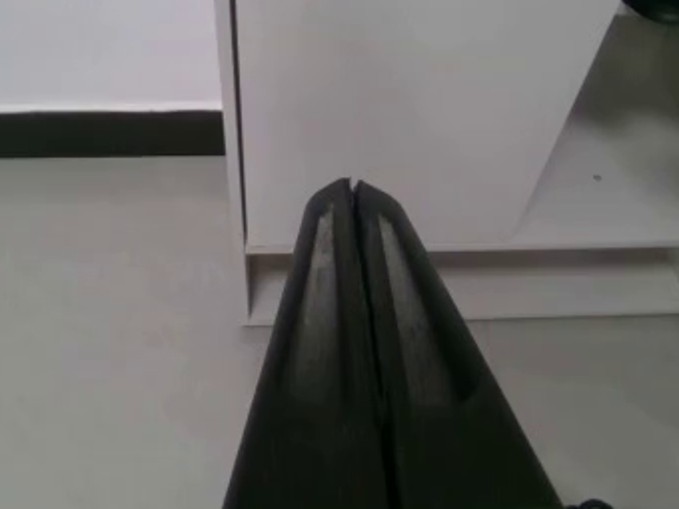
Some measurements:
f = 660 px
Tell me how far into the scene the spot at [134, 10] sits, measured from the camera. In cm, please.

approximately 60.0 cm

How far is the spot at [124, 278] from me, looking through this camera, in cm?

approximately 64.6 cm

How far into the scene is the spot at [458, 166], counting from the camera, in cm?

approximately 47.3 cm

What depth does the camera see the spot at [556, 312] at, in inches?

approximately 26.6 in

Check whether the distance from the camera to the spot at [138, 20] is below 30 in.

yes

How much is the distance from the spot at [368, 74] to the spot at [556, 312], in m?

approximately 0.380 m

